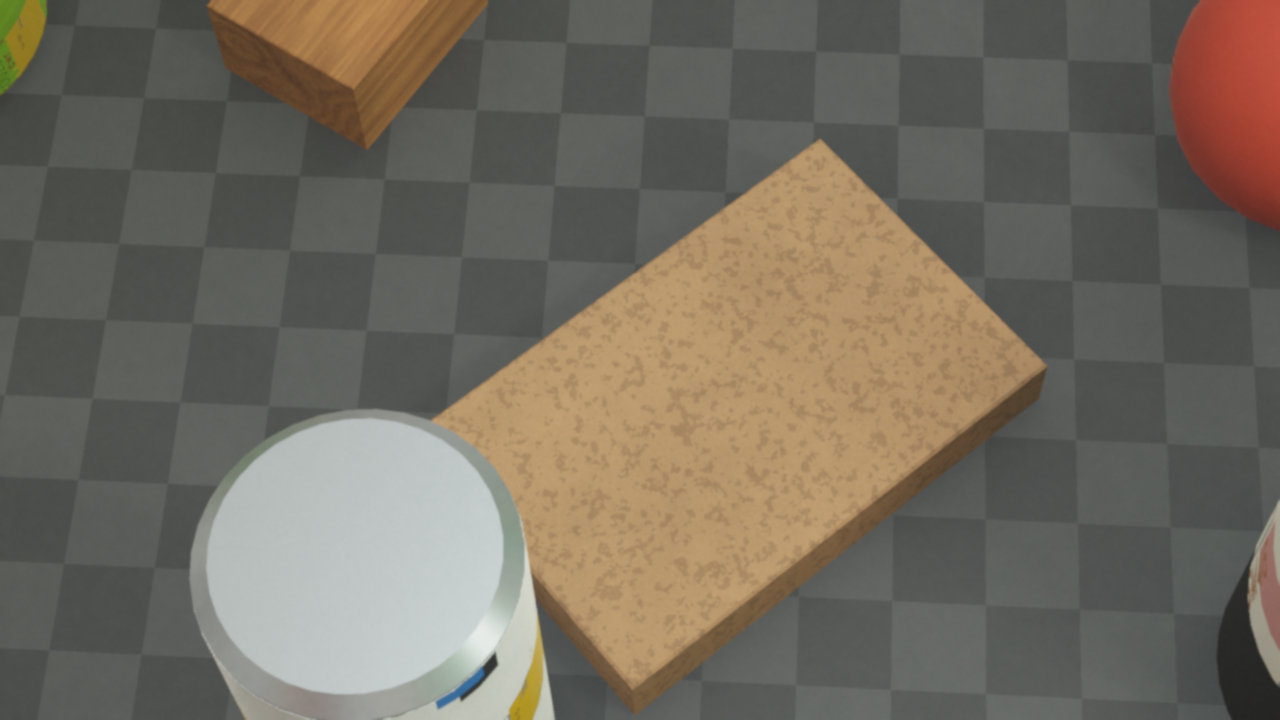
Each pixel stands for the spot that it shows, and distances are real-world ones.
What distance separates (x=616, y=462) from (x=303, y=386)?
89mm

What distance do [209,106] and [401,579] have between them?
0.771ft

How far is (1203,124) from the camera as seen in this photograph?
624mm

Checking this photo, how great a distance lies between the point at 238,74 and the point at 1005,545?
9.58 inches

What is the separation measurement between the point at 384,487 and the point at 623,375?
5.27 inches

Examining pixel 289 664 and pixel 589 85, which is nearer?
pixel 289 664

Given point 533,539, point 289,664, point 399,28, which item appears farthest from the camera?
point 399,28

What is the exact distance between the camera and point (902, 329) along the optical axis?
626 millimetres

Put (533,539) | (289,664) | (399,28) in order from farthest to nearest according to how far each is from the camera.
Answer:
(399,28), (533,539), (289,664)

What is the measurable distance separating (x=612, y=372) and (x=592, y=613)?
6.3 centimetres

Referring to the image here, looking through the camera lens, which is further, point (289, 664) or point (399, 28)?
point (399, 28)

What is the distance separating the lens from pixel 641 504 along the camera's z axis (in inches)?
23.88

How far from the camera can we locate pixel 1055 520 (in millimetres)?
624

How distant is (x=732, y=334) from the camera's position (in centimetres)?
62.7

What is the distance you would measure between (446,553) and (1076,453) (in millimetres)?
203

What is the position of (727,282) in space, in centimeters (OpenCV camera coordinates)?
(2.2, -1.9, 63.3)

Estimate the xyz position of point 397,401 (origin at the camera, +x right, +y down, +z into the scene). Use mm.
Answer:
(-62, 11, 643)

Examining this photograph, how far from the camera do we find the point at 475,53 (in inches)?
27.16

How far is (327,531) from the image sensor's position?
0.494m

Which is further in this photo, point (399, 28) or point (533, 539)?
point (399, 28)

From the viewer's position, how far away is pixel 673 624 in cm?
59.3

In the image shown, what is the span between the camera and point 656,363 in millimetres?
623

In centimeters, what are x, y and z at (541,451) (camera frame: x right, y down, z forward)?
(-2.4, 2.2, 61.3)
